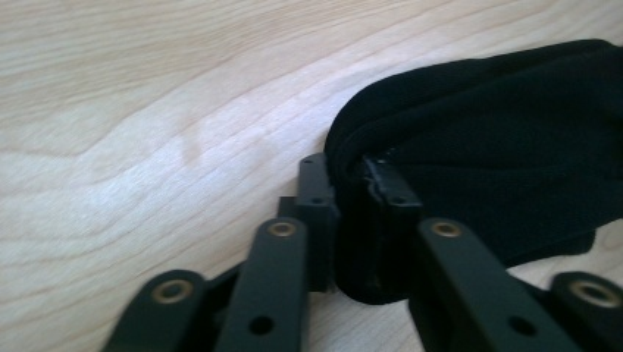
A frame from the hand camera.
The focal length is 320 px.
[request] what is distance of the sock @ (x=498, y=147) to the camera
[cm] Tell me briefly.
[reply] The sock @ (x=498, y=147) appears at a camera distance of 11.4 centimetres.
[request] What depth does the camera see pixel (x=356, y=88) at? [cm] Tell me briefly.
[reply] The scene depth at pixel (x=356, y=88) is 12.1 centimetres.
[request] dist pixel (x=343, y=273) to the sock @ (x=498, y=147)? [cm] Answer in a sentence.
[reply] The sock @ (x=498, y=147) lies at a distance from pixel (x=343, y=273) of about 7.3 centimetres.
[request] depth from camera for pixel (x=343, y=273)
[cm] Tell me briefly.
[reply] Pixel (x=343, y=273) sits 9.1 centimetres from the camera.
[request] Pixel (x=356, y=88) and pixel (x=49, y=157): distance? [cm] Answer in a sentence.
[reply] Taking depth into account, pixel (x=356, y=88) and pixel (x=49, y=157) are 10.2 centimetres apart.
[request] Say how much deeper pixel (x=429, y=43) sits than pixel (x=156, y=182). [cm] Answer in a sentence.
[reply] Pixel (x=429, y=43) is farther from the camera than pixel (x=156, y=182) by 3.6 centimetres.
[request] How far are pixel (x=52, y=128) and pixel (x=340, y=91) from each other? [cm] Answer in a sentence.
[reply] In the real scene, pixel (x=52, y=128) and pixel (x=340, y=91) are separated by 9.4 centimetres, point to point.
